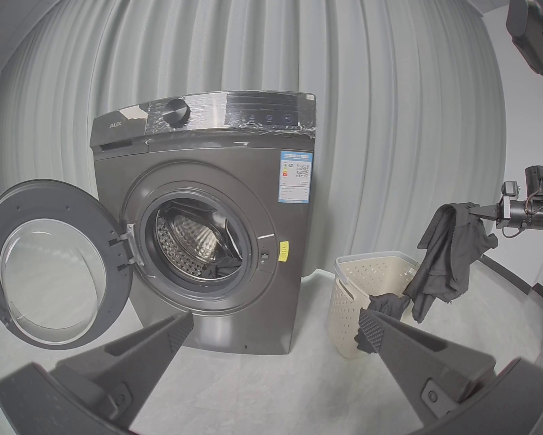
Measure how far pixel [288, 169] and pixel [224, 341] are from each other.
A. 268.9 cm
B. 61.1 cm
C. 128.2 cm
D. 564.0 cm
B
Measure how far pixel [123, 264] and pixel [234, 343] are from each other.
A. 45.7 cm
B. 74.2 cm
A
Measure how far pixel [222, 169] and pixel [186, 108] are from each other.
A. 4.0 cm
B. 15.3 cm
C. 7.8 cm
B
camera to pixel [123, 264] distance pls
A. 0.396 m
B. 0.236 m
A
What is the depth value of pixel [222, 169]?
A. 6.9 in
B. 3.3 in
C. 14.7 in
C
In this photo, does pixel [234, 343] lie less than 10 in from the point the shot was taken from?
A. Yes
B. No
B
